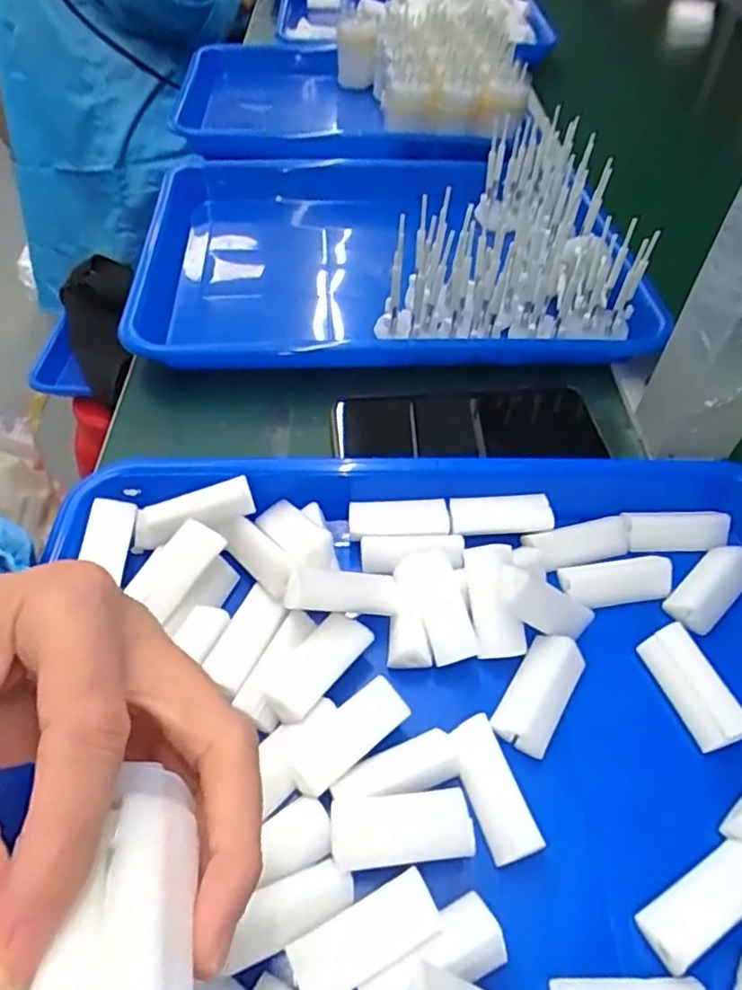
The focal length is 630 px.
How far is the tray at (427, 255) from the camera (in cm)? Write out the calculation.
Edge pixels: (148, 245), (658, 238)
True size ≈ 36.3 cm
Size in the image = √((658 − 148)² + (245 − 238)²) = 510 px
Depth = focal length × true size ÷ size in the image = 630 × 36.3 ÷ 510 = 44.8 cm
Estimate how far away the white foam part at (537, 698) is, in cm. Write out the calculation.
Edge pixels: (567, 637), (513, 745)
True size ≈ 4.7 cm
Size in the image = √((567 − 513)² + (745 − 637)²) = 121 px
Depth = focal length × true size ÷ size in the image = 630 × 4.7 ÷ 121 = 24.5 cm
